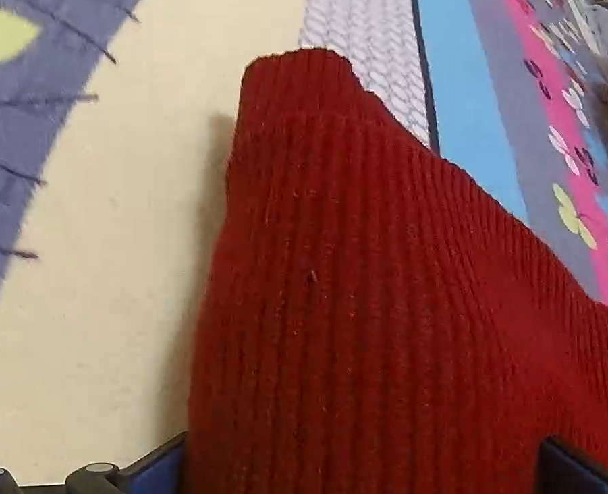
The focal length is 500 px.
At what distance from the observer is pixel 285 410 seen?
112 millimetres

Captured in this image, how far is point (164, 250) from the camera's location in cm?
18.1

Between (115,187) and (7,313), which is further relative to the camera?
(115,187)

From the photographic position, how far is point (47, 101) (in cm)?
17.9

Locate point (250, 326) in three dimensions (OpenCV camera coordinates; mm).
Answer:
(-14, 20, 127)

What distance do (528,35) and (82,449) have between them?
75.7 centimetres

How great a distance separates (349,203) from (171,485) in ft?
0.299

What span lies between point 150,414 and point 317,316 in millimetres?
70

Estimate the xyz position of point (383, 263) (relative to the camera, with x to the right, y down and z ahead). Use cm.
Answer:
(2.1, 0.4, 13.3)

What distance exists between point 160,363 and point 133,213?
57 millimetres

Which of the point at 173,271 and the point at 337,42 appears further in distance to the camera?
the point at 337,42

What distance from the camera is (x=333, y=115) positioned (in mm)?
170

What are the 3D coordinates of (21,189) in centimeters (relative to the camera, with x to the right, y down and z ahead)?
(-10.1, -2.4, 15.9)

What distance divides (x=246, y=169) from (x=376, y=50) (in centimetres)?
21.9

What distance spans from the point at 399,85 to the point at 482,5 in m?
0.356

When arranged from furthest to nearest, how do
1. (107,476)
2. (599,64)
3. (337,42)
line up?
(599,64), (337,42), (107,476)

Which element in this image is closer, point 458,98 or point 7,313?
point 7,313

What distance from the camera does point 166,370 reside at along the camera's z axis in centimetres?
16.1

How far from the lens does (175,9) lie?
0.798ft

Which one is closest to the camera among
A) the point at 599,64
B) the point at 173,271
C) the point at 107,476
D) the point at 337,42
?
the point at 107,476

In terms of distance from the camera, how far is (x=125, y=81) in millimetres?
205

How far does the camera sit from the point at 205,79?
232 mm

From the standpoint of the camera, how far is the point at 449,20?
0.465 metres
